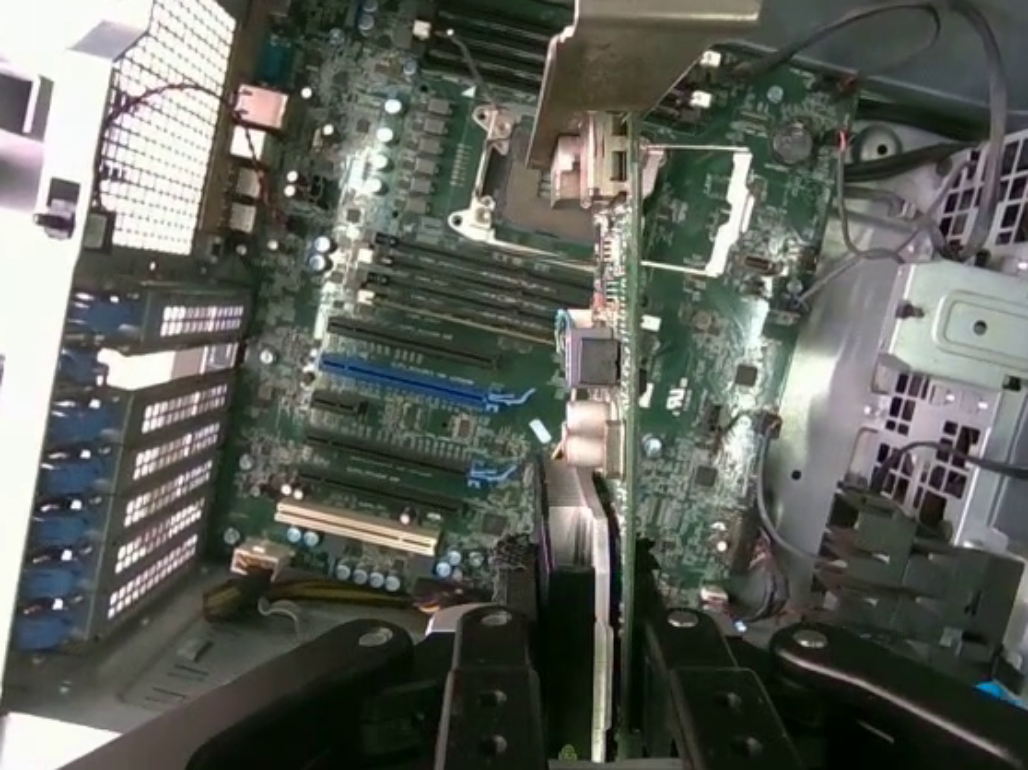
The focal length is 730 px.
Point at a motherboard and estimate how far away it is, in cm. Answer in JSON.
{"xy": [435, 286], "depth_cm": 38.2}
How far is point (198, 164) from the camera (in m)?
0.331
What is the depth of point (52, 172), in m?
0.231
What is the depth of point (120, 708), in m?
0.263
